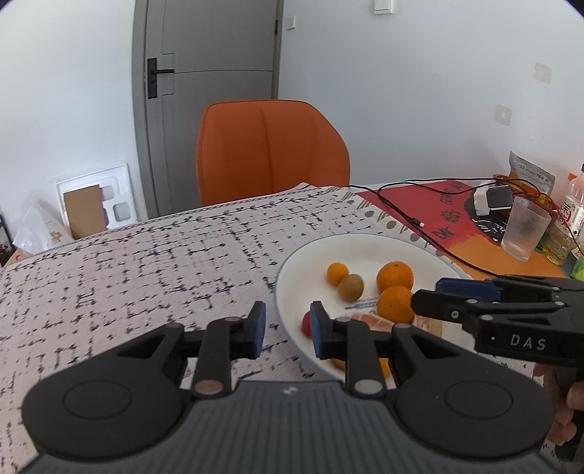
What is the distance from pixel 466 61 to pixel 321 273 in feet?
2.762

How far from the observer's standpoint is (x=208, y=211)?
1.392 feet

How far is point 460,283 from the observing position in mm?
177

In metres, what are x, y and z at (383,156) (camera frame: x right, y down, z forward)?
(0.381, -0.353, 1.023)

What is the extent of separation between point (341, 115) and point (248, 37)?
800 millimetres

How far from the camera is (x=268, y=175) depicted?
755 mm

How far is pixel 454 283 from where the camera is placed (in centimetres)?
18.0

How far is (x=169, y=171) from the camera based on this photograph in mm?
1454

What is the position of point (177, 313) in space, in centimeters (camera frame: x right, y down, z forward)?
(-10.9, 6.8, 24.2)

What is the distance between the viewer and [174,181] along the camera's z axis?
4.913ft

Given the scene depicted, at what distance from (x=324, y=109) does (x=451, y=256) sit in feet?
3.674

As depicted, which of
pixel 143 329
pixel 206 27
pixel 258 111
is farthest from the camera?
pixel 206 27

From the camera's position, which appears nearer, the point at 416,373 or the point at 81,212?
the point at 416,373

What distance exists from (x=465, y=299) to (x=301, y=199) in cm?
36.3

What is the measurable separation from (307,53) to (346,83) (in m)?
0.366

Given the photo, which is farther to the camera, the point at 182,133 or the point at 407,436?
the point at 182,133

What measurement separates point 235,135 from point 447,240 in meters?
0.542

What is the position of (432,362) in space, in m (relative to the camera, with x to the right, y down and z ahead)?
(0.041, 0.034, 0.064)

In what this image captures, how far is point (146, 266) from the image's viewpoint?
297 mm

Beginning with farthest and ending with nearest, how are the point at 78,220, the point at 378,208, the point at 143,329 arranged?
the point at 78,220, the point at 378,208, the point at 143,329

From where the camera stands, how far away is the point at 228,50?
124.7 cm

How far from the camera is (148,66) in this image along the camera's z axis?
1.075 meters

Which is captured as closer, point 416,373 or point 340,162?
point 416,373
